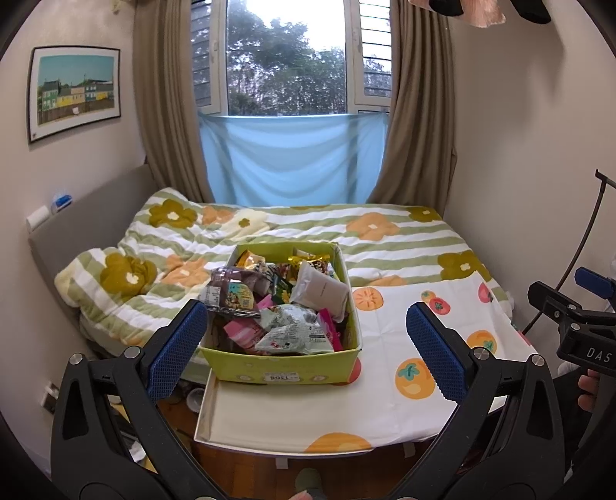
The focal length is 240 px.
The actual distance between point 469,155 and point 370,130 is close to 0.709 m.
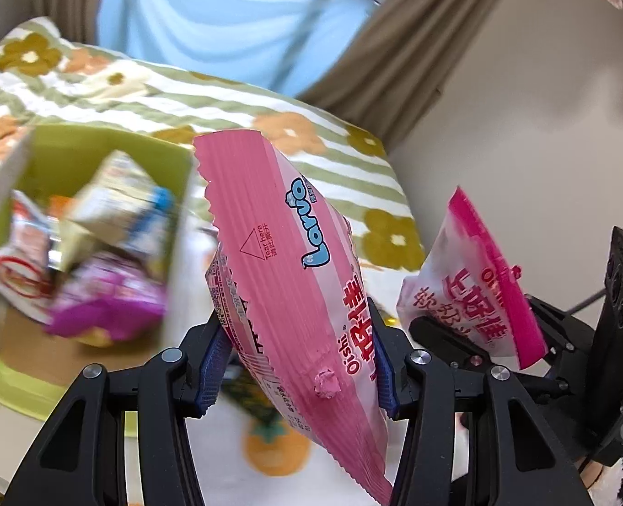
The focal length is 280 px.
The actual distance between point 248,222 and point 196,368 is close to 0.049 m.
